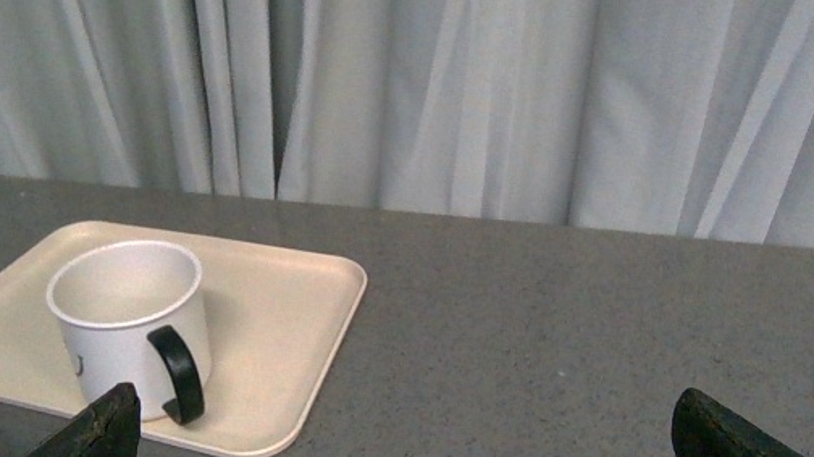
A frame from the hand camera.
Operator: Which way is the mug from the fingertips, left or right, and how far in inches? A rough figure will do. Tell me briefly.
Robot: Maybe 7 in left.
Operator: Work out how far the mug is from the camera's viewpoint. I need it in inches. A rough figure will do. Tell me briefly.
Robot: Estimated at 18 in.
